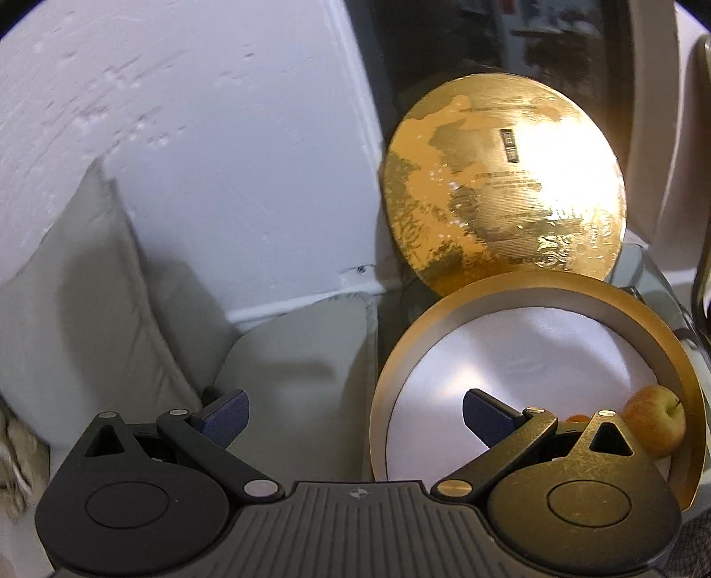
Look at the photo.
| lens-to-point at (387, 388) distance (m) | 0.33 |
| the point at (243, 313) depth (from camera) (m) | 0.60 |
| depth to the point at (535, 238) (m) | 0.38 |
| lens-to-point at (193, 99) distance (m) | 0.32 |
